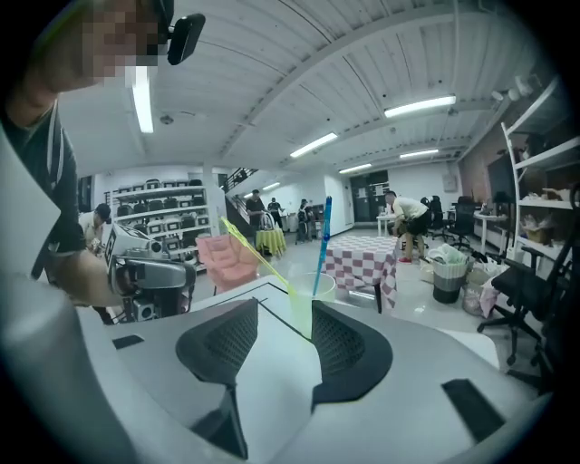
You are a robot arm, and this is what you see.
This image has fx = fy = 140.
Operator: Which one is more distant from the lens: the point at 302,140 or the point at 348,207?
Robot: the point at 348,207
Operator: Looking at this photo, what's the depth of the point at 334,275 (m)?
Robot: 1.21 m
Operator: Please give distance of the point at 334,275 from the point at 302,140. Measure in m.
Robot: 3.30 m
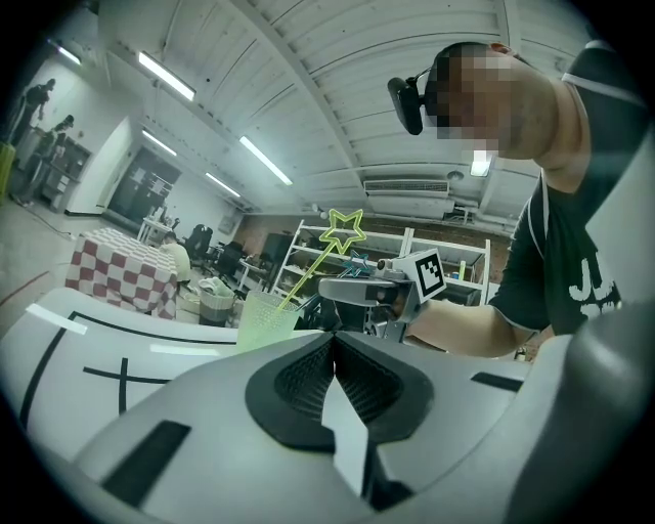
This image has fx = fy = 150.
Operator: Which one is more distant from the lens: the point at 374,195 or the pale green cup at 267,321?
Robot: the point at 374,195
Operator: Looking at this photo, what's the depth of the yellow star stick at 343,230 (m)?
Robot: 2.49 m
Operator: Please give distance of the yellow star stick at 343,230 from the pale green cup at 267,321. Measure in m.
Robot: 2.40 m
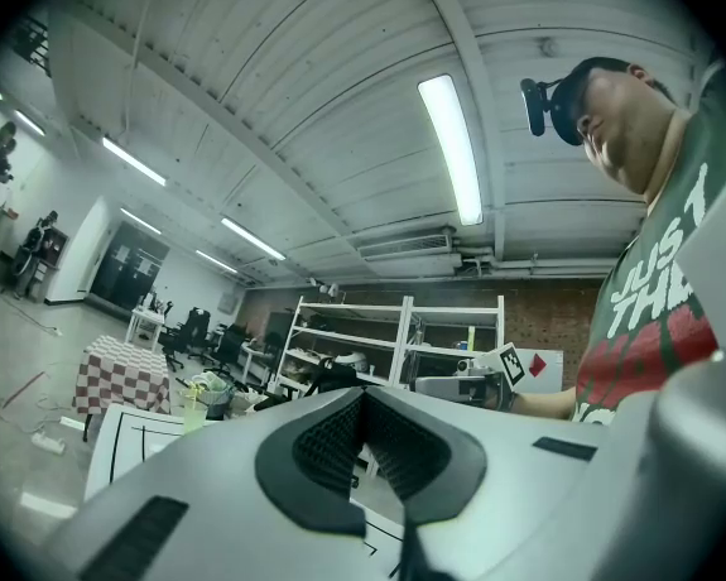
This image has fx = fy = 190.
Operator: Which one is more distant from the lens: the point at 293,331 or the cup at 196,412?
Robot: the point at 293,331
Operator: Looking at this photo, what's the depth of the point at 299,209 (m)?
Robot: 2.50 m
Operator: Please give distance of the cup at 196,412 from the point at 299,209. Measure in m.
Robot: 2.62 m
